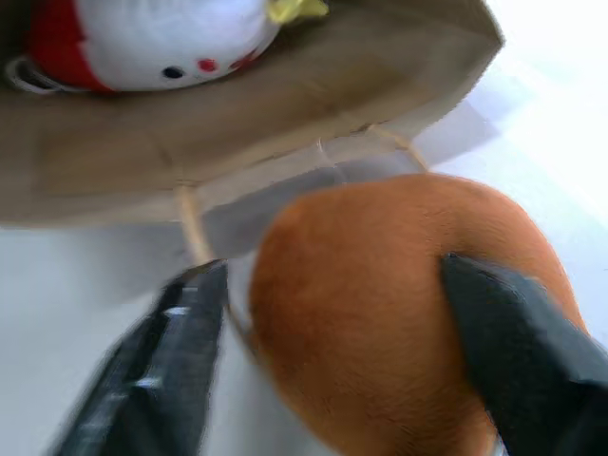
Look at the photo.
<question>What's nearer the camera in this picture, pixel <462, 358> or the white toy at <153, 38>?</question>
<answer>Pixel <462, 358>.</answer>
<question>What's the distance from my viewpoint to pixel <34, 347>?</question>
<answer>About 117 millimetres.</answer>
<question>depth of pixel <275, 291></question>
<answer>About 102 millimetres.</answer>
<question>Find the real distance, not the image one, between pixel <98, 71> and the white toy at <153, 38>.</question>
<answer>About 29 millimetres.</answer>
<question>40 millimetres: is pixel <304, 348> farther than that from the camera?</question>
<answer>Yes.</answer>
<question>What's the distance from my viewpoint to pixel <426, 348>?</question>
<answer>About 89 millimetres.</answer>
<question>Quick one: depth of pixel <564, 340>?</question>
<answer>About 61 millimetres.</answer>
